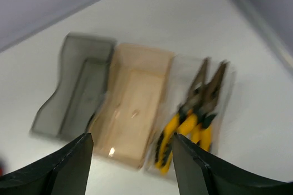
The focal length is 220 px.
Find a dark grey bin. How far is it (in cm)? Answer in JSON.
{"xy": [74, 92], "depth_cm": 37.3}
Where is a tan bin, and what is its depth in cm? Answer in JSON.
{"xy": [136, 94], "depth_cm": 35.5}
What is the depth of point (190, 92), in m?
0.287
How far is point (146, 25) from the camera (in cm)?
38.9
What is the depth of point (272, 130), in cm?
30.9
